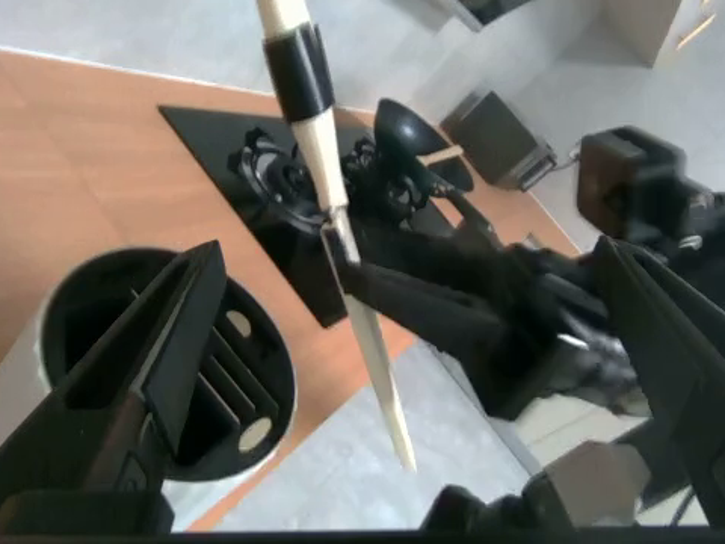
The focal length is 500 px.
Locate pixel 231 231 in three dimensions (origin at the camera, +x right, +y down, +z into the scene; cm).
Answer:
(-16.0, -4.9, 61.1)

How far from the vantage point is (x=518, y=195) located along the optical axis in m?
1.734

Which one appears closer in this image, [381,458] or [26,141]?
[26,141]

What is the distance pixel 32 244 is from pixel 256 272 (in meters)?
0.228

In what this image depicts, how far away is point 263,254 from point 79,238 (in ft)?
0.701

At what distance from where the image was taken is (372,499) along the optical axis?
1.522 m

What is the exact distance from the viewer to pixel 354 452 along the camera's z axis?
1557 mm

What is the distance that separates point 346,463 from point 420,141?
1002 mm

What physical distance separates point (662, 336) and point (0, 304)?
1.488 feet

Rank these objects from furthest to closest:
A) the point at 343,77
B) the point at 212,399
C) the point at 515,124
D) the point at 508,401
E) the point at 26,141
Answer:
1. the point at 515,124
2. the point at 343,77
3. the point at 26,141
4. the point at 212,399
5. the point at 508,401

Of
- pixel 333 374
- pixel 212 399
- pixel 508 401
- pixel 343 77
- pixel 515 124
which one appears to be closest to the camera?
pixel 508 401

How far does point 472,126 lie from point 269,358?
148.3cm

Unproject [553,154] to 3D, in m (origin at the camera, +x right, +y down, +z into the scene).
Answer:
(0.642, -0.393, 1.638)

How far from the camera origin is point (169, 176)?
59.4 centimetres

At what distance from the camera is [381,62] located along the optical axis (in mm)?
1061

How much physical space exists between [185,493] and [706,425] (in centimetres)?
20.9

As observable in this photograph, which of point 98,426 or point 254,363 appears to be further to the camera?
point 254,363

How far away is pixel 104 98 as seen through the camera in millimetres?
594

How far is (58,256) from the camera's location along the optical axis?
441mm

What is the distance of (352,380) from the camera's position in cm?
61.0

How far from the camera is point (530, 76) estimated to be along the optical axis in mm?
1766

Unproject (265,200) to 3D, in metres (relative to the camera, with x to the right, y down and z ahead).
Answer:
(-0.134, -0.099, 0.685)

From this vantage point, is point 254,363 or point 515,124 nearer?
point 254,363
